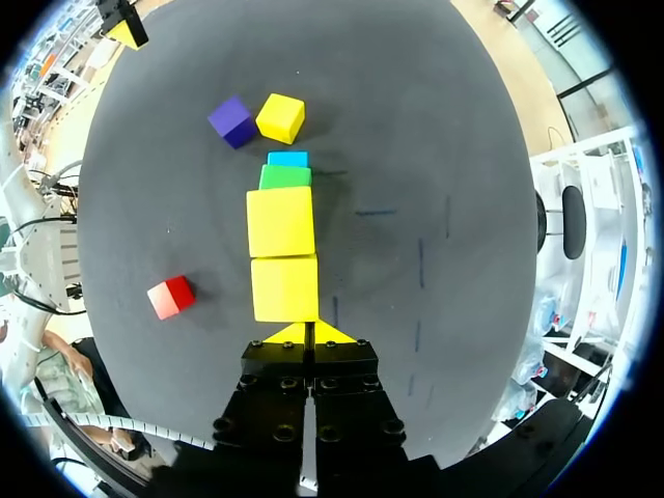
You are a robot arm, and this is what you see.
Question: Teleop here, how wide is the yellow cube seen at (284, 282) so I can set the jaws?
Answer: roughly 2.9 centimeters

Question: In terms of distance to the camera, which is greater: the yellow cube seen at (284, 282) or the purple cube seen at (231, 119)?
Answer: The purple cube, I'd say.

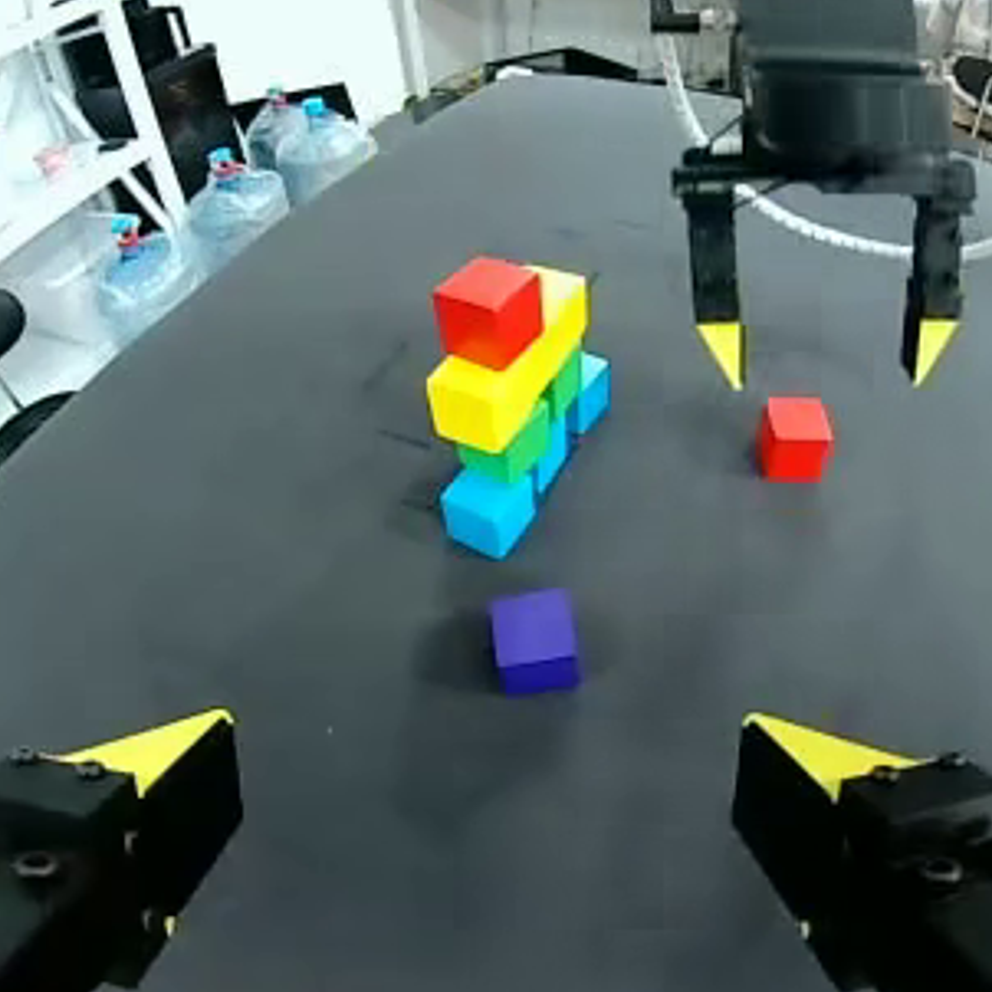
Question: Teleop here, how wide is the red cube seen at (487, 307) so I can set the jaws?
Answer: roughly 4.1 centimeters

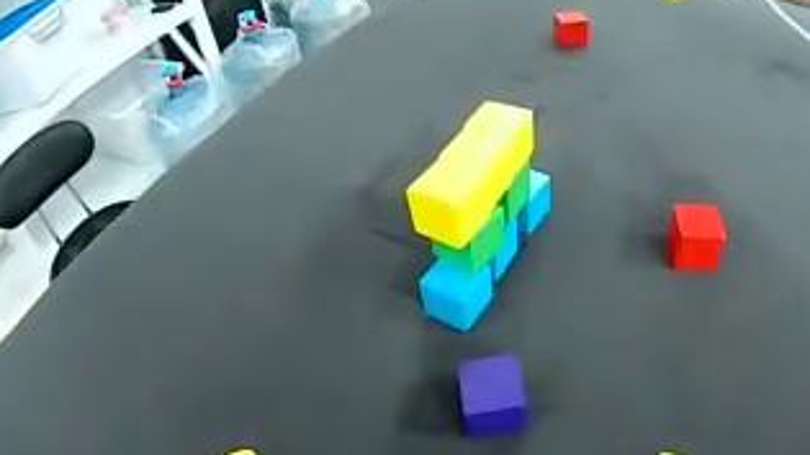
Question: Teleop here, how wide is the purple cube seen at (489, 381) so I can set the jaws?
Answer: roughly 3.1 centimeters

